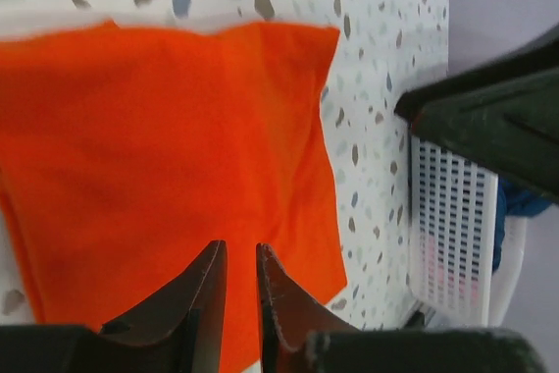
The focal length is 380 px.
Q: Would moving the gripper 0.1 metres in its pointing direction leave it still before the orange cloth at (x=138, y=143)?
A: No
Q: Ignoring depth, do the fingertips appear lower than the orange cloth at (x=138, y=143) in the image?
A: Yes
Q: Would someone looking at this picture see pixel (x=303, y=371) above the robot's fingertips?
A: No
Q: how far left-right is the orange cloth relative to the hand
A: Left by 0.050 metres
